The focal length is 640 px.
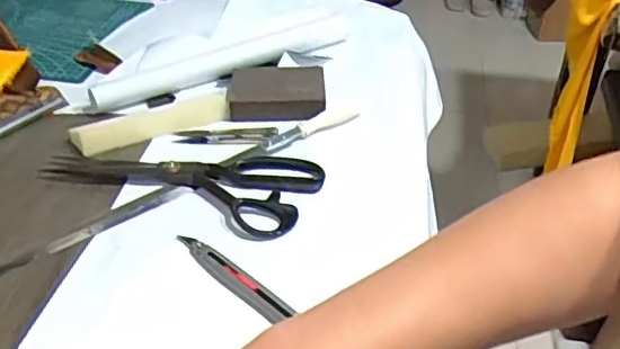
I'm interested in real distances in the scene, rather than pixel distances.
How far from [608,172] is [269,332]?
197mm

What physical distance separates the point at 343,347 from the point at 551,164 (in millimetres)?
816

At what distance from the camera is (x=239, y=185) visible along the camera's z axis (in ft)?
1.875

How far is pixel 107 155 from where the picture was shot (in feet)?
1.986

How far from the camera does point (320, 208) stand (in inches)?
24.72

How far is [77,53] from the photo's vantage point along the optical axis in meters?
0.762

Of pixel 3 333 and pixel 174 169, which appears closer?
pixel 3 333

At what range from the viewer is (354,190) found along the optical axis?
63.6 centimetres

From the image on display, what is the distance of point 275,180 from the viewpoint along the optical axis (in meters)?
0.568

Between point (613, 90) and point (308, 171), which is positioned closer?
point (308, 171)

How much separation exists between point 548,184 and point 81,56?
579 millimetres

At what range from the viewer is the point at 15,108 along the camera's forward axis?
665mm

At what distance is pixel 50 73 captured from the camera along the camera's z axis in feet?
2.405

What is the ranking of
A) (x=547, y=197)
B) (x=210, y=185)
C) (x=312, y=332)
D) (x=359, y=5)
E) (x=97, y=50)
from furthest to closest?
(x=359, y=5) → (x=97, y=50) → (x=210, y=185) → (x=547, y=197) → (x=312, y=332)

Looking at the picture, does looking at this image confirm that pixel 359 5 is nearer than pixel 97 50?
No

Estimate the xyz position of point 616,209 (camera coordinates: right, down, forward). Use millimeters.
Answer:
(153, 18, 319)

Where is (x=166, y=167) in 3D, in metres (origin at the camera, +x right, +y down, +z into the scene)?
(-0.130, -0.007, 0.579)

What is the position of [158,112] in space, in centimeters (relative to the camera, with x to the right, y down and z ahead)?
(-15.3, -6.3, 64.6)

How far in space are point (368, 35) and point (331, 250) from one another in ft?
1.020

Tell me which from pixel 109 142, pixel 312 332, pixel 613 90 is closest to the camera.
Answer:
pixel 312 332

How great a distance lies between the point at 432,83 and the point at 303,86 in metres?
0.216

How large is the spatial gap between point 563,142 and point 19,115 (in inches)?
30.02

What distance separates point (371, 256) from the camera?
0.627 m
